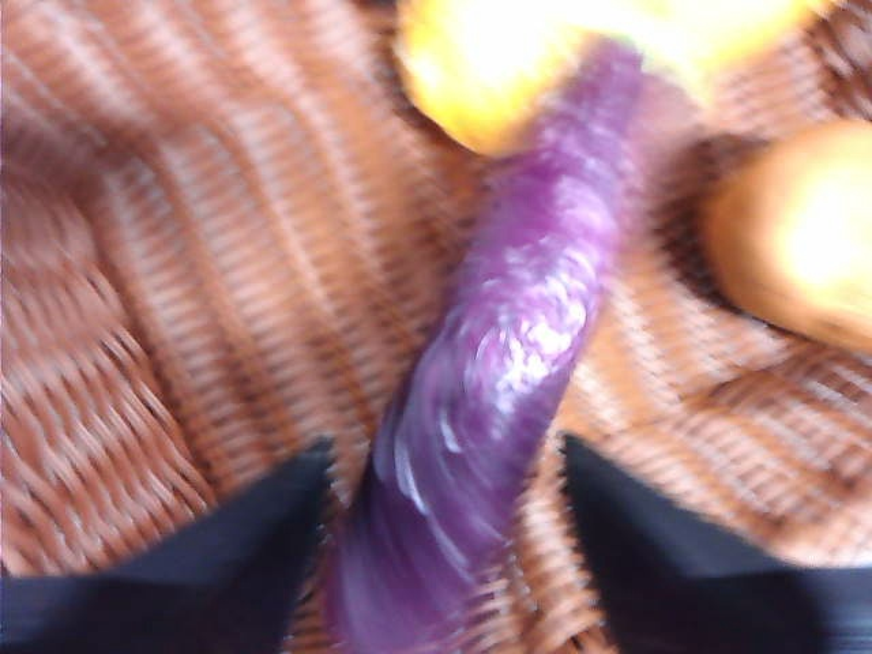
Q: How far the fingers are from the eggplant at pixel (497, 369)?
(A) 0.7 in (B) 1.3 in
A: (B) 1.3 in
